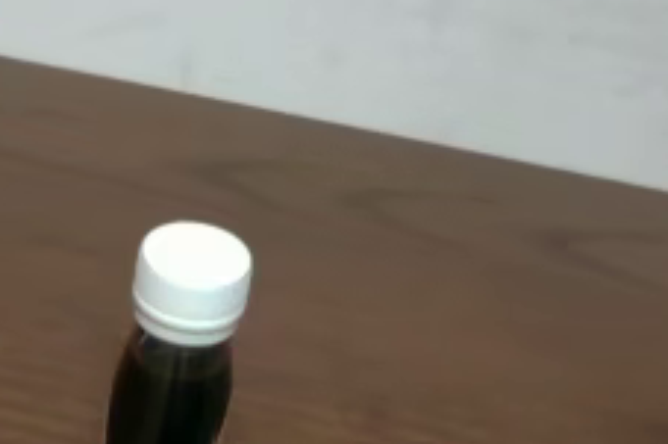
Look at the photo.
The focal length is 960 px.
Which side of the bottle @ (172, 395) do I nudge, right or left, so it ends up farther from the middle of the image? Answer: Right.
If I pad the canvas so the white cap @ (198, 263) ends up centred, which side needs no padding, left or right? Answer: Right.
